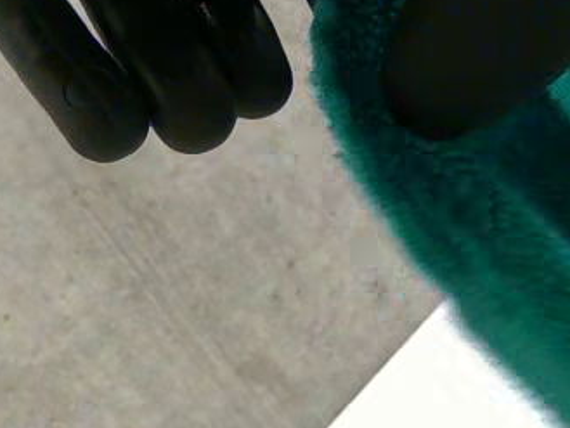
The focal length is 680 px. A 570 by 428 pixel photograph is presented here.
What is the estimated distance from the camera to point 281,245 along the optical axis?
0.793m

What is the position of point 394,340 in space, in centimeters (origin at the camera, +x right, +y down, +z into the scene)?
(13.2, 15.2, 84.4)

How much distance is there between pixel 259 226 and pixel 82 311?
0.708 feet

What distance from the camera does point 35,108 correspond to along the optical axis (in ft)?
2.242

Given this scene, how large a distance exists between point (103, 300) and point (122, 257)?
4.8cm

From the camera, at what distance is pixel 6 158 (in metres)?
0.668

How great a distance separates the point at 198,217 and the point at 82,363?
19.2 centimetres

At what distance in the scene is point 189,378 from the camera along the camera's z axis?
0.726 metres

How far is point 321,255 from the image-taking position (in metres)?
0.815

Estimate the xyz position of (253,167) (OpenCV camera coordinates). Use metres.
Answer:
(-0.036, -0.055, 0.789)

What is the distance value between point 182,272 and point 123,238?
0.074 m

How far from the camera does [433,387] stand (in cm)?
71.9

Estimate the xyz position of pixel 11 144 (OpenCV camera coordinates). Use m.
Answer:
(-0.275, -0.070, 0.672)

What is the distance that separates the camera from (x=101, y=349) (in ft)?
2.262

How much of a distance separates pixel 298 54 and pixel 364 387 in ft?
1.339

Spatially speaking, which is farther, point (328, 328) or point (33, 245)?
point (328, 328)

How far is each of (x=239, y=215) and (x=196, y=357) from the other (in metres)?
0.162

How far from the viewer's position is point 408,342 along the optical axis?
840 millimetres

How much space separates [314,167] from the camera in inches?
32.47
